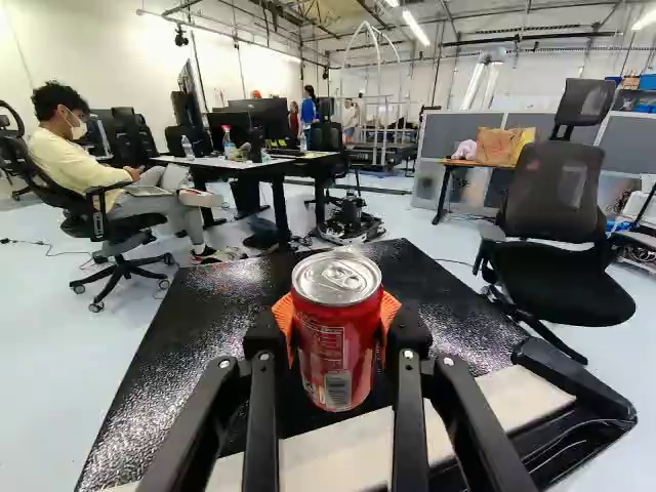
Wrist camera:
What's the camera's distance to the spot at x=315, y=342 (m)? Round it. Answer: 0.14
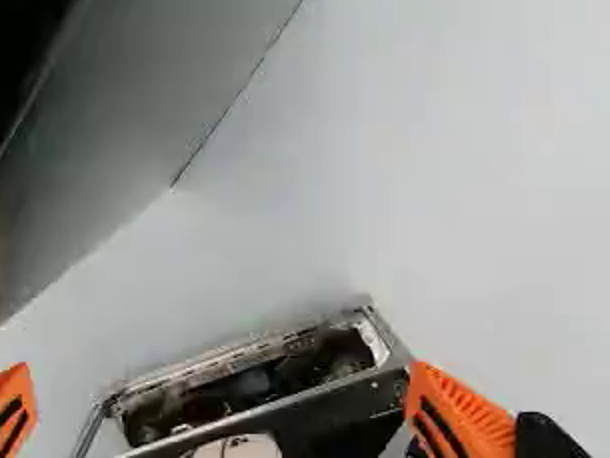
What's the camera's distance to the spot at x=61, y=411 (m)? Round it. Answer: 0.90
